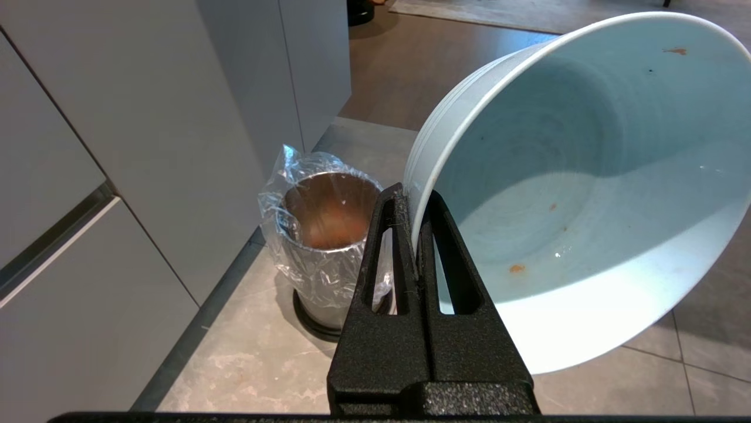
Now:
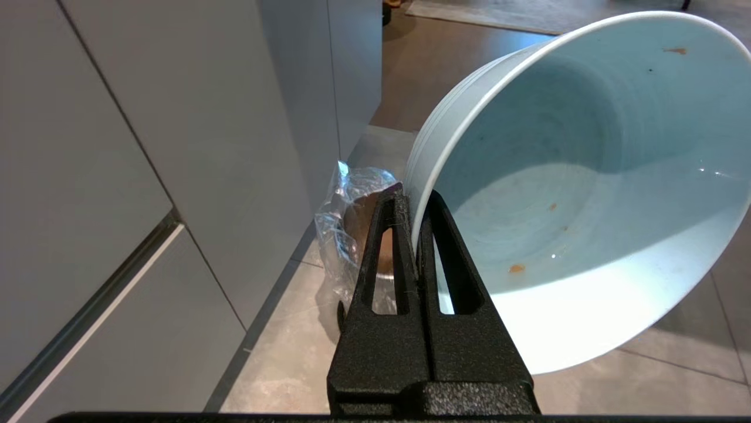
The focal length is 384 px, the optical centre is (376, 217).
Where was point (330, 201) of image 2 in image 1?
[273, 181]
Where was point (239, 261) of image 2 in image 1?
[187, 238]
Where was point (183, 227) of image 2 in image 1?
[119, 200]
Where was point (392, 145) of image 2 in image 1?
[363, 137]
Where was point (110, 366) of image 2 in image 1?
[41, 324]
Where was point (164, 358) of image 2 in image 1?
[103, 322]
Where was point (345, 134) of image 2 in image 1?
[308, 124]
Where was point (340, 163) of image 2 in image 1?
[286, 146]
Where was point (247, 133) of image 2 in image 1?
[189, 115]
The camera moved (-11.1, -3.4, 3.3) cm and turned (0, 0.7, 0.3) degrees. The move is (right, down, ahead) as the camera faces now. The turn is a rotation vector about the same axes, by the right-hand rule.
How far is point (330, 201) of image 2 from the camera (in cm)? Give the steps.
Same point in image 1: (273, 181)
Lens distortion: small
Corrected for the turn = (273, 181) rotated by (0, -0.7, -0.3) degrees = (268, 181)
Shift in x = 268 - 330 = -62 px
Pixels from centre = 268 - 376 = -108 px
Depth = (focal length × move right - pixels from centre × move ahead) / shift = (384 × (-11.1) - (-108) × 3.3) / (-62) = (-4262.4 - (-356.4)) / (-62) = -3906 / (-62) = 63.0 cm
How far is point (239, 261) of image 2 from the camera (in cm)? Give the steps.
Same point in image 1: (187, 238)
Lens distortion: small
Corrected for the turn = (187, 238) rotated by (0, -0.7, -0.3) degrees = (181, 239)
Shift in x = 181 - 239 = -58 px
Pixels from centre = 181 - 376 = -195 px
Depth = (focal length × move right - pixels from centre × move ahead) / shift = (384 × (-11.1) - (-195) × 3.3) / (-58) = (-4262.4 - (-643.5)) / (-58) = -3618.9 / (-58) = 62.4 cm
